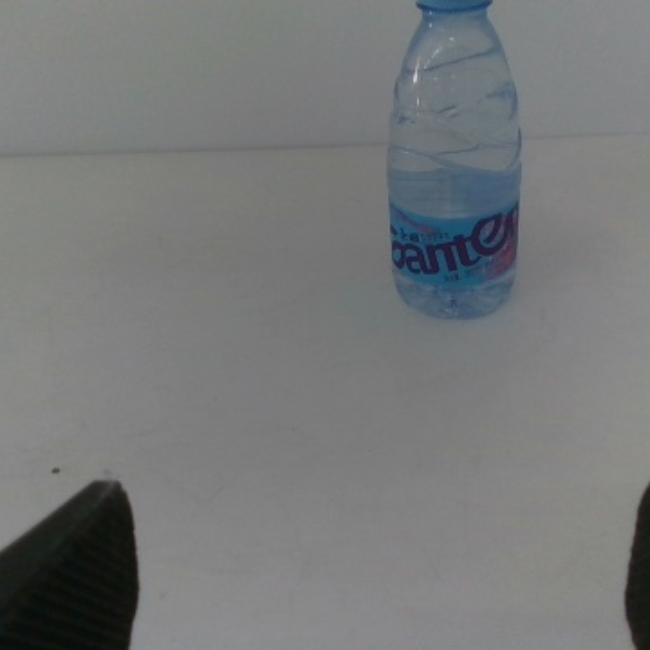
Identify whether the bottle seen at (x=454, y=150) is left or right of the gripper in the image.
right
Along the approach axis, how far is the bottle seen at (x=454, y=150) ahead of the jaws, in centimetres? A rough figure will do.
26
